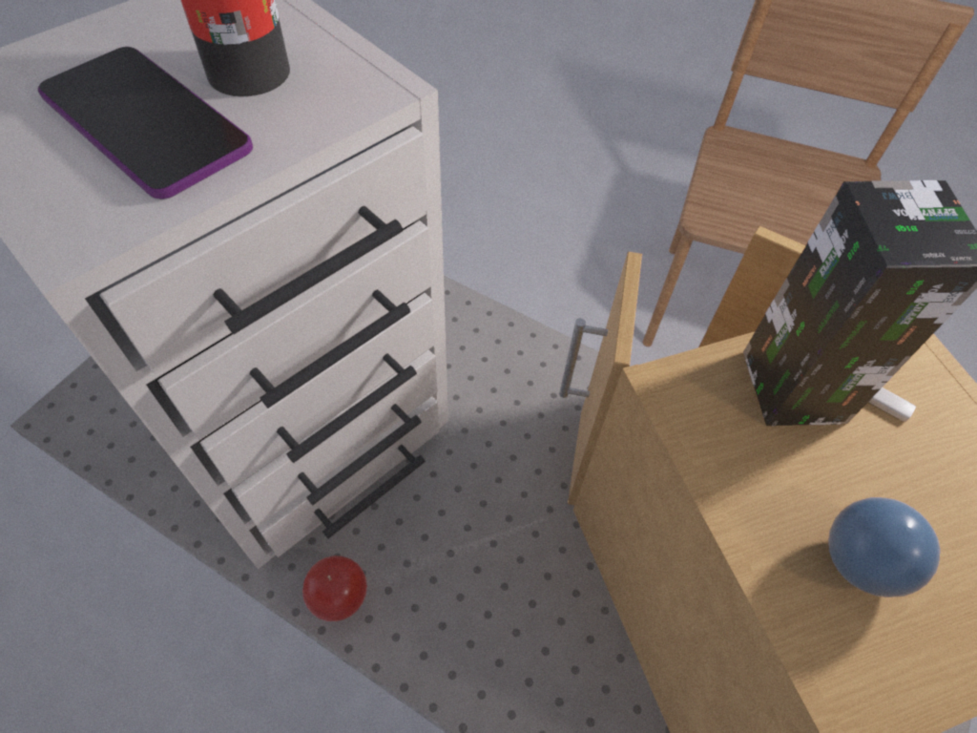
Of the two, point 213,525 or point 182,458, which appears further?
point 213,525

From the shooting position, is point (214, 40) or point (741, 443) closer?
point (214, 40)

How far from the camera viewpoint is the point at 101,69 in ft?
1.62

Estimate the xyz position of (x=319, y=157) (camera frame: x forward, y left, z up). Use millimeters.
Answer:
(468, 115, 141)

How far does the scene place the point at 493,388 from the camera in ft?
3.11

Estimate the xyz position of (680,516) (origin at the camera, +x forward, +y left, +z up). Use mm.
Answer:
(556, -155, -121)

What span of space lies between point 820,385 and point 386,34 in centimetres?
271.2

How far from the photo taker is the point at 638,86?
2638 mm

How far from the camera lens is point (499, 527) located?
0.84m

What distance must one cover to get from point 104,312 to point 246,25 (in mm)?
226

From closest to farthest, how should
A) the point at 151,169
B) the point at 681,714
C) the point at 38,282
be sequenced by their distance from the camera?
1. the point at 38,282
2. the point at 151,169
3. the point at 681,714

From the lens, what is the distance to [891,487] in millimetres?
537

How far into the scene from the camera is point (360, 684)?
56.83 inches

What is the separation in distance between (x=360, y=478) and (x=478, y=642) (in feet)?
0.75

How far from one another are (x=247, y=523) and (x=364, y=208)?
1.253ft

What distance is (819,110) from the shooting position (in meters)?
2.59

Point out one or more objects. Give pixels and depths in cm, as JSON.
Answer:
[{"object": "ball", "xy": [883, 547], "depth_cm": 44.7}, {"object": "USB stick", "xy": [893, 405], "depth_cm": 57.0}]

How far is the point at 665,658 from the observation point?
67.5 centimetres
